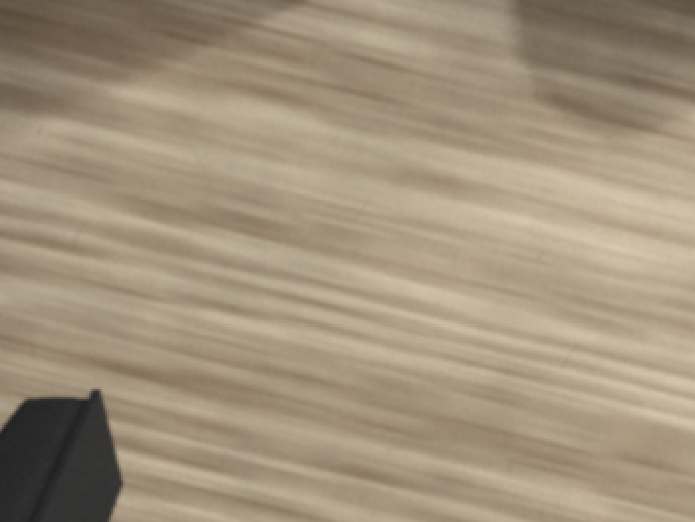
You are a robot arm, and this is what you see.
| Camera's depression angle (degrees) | 73 |
